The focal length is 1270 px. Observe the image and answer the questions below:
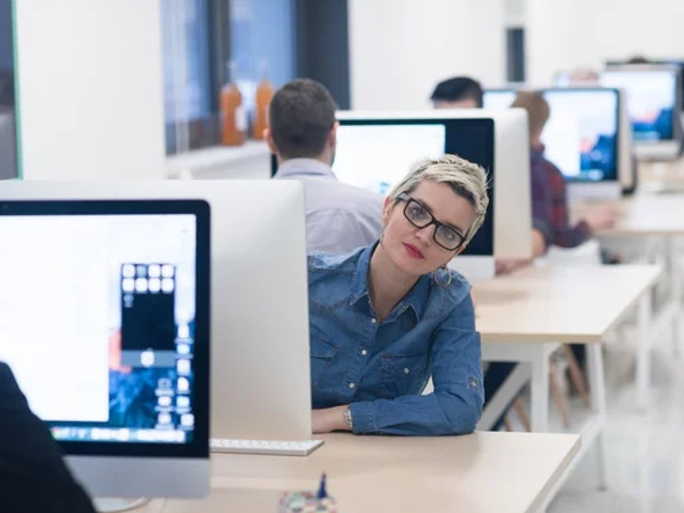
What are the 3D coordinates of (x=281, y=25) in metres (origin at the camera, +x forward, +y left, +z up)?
(6.81, 0.33, 1.24)

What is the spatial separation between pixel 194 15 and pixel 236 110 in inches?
19.4

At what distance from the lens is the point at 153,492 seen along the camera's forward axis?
1628 millimetres

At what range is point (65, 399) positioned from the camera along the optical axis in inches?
65.2

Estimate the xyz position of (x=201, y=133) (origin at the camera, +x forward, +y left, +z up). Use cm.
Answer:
(579, 64, 56)

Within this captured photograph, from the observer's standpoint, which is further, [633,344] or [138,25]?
[633,344]

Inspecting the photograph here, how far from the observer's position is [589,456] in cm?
431

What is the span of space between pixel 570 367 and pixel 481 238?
1744mm

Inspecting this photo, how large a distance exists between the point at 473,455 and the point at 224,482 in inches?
15.9

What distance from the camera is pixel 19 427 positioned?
48.9 inches

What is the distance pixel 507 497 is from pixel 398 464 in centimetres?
22

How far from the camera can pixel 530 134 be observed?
177 inches

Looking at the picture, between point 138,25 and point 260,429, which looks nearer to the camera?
point 260,429

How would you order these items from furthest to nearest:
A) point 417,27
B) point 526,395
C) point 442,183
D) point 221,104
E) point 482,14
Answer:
point 482,14
point 417,27
point 221,104
point 526,395
point 442,183

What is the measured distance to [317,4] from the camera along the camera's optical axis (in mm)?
7063

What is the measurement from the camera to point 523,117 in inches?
139

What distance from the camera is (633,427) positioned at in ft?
15.6

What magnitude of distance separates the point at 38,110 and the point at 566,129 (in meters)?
2.54

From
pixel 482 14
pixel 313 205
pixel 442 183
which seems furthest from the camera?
pixel 482 14

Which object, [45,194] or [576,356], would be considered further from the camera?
[576,356]

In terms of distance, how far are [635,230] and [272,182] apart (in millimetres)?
3411

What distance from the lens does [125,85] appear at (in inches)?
155

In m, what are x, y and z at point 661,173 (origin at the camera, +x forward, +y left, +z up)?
(7.14, -1.78, 0.46)
